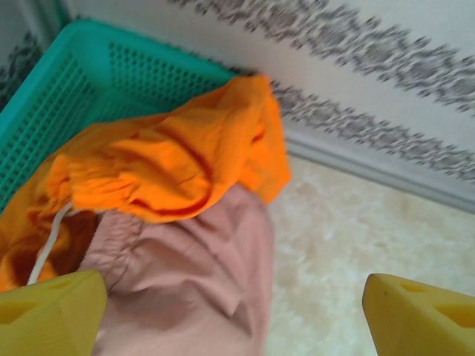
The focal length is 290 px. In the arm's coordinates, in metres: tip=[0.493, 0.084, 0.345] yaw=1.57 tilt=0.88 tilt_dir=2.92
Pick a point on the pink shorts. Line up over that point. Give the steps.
Pink shorts: at (185, 281)
Spot straight below the gripper: (180, 296)
Gap right in the image ≈ 0.004 m
Gap up in the image ≈ 0.013 m
Image right, in the arm's axes = (cos(yaw), sin(yaw)) = (cos(1.57), sin(1.57)) = (0.001, 1.000)
Image up, in the arm's axes = (-sin(yaw), cos(yaw)) = (-1.000, 0.001)
Move = gap right × image right + gap up × image up = 0.004 × (0.001, 1.000) + 0.013 × (-1.000, 0.001) = (-0.013, 0.004) m
Target = tip + move = (0.493, 0.084) + (-0.013, 0.004) = (0.480, 0.088) m
Distance to move = √((-0.013)² + 0.004²) = 0.014 m
Lined up before moving (within 0.02 m)? 0.014 < 0.02, so yes
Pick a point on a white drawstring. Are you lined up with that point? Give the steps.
White drawstring: at (46, 251)
Spot straight below the gripper: (180, 296)
Gap right in the image ≈ -0.114 m
Gap up in the image ≈ 0.033 m
Image right, in the arm's axes = (cos(yaw), sin(yaw)) = (cos(1.57), sin(1.57)) = (0.001, 1.000)
Image up, in the arm's axes = (-sin(yaw), cos(yaw)) = (-1.000, 0.001)
Move = gap right × image right + gap up × image up = -0.114 × (0.001, 1.000) + 0.033 × (-1.000, 0.001) = (-0.033, -0.114) m
Target = tip + move = (0.493, 0.084) + (-0.033, -0.114) = (0.460, -0.030) m
Distance to move = √((-0.033)² + (-0.114)²) = 0.119 m
Lined up (within 0.02 m)? 0.119 ≥ 0.02, so no
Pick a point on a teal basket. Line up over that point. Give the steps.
Teal basket: at (67, 89)
Spot straight below the gripper: (180, 296)
Gap right in the image ≈ -0.161 m
Gap up in the image ≈ 0.255 m
Image right, in the arm's axes = (cos(yaw), sin(yaw)) = (cos(1.57), sin(1.57)) = (0.001, 1.000)
Image up, in the arm's axes = (-sin(yaw), cos(yaw)) = (-1.000, 0.001)
Move = gap right × image right + gap up × image up = -0.161 × (0.001, 1.000) + 0.255 × (-1.000, 0.001) = (-0.255, -0.161) m
Target = tip + move = (0.493, 0.084) + (-0.255, -0.161) = (0.238, -0.077) m
Distance to move = √((-0.255)² + (-0.161)²) = 0.302 m
Lined up before moving (within 0.02 m)? 0.302 ≥ 0.02, so no
